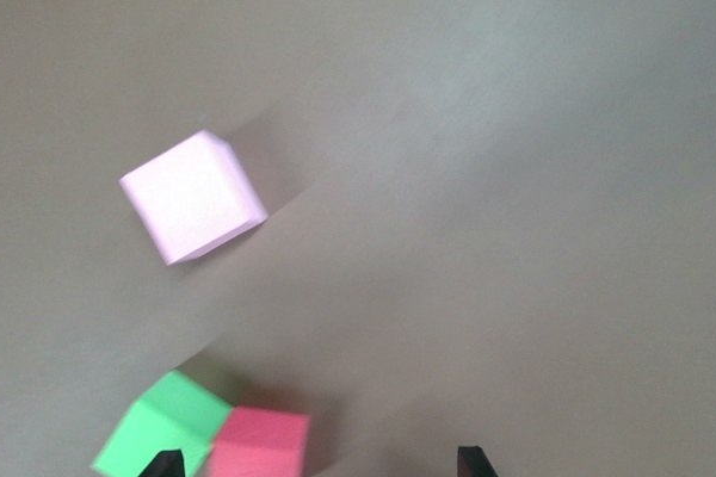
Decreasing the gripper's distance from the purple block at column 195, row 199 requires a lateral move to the left.
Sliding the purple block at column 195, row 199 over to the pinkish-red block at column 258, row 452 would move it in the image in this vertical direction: down.
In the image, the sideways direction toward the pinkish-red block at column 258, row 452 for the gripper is left.
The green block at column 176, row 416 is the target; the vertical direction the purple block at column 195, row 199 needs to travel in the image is down.
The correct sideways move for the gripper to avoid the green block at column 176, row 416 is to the right.
